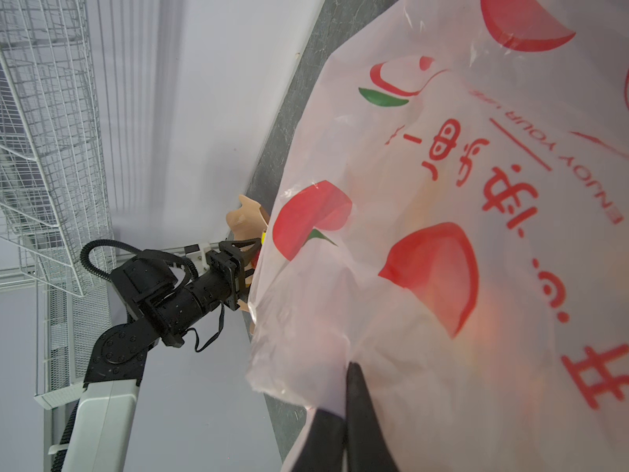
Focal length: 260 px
### Is the spot at pixel (208, 113) at less than 0.4 m from the camera?
no

### Which has the larger depth value, the spot at pixel (54, 189) or the spot at pixel (173, 160)?
the spot at pixel (173, 160)

### Compare the spot at pixel (208, 230) with the spot at pixel (168, 66): which one is closer to the camera?
the spot at pixel (168, 66)

### Between the spot at pixel (208, 113) and the spot at pixel (208, 230), what's the distance?
approx. 0.393 m

### i need the depth for the spot at pixel (168, 205)
approx. 0.677 m

### Tell me the distance from the camera to the spot at pixel (352, 22).
approx. 0.326 m

### Give the 3D distance separating the spot at pixel (168, 205) and the spot at pixel (173, 160).
approx. 0.143 m

